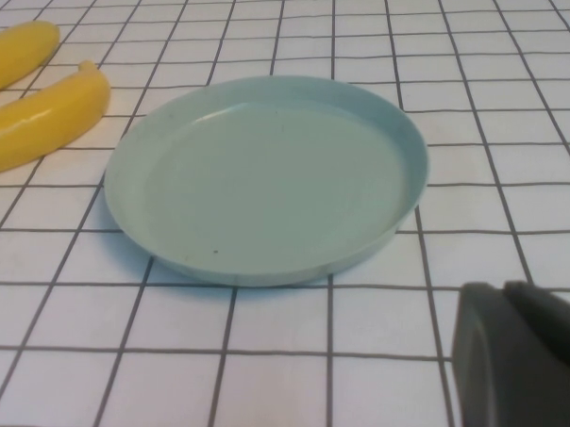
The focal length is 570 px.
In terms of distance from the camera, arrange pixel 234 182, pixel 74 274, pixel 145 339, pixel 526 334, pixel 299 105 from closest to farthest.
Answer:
1. pixel 526 334
2. pixel 145 339
3. pixel 74 274
4. pixel 234 182
5. pixel 299 105

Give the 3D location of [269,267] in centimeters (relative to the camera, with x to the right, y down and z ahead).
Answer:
(-0.9, 3.0, 31.5)

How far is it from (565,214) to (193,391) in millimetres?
231

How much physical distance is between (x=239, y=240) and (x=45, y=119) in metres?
0.170

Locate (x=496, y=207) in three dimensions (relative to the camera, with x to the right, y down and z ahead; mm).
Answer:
(126, -3, 343)

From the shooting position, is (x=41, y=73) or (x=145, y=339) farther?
(x=41, y=73)

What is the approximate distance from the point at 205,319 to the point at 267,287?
37 millimetres

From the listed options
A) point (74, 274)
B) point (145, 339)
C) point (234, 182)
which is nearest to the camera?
point (145, 339)

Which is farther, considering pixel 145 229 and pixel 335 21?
pixel 335 21

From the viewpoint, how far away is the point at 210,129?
1.368 feet

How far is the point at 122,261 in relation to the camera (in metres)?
0.329

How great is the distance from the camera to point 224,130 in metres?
0.415

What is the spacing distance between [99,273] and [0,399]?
8.1cm

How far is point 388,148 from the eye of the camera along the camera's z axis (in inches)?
15.13

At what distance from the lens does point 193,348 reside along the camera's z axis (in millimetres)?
282

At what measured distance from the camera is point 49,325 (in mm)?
299

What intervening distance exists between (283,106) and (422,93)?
0.109 m

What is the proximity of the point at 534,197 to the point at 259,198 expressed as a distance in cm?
16.6

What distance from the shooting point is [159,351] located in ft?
0.925

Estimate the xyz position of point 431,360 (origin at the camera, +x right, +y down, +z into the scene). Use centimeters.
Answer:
(6.8, 6.9, 26.7)

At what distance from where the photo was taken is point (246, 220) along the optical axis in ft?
1.126

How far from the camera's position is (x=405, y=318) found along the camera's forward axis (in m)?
0.287

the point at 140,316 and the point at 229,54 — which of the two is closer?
the point at 140,316
